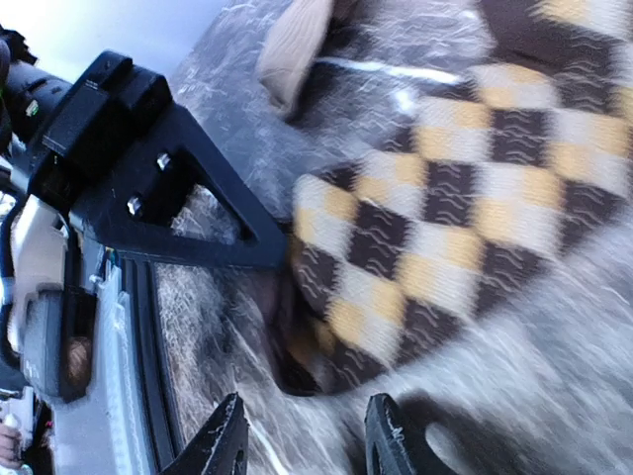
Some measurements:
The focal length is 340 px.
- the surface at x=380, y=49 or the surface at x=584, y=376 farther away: the surface at x=380, y=49
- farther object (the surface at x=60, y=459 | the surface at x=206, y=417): the surface at x=60, y=459
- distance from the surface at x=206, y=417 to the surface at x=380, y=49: 21.2cm
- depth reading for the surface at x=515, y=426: 7.0cm
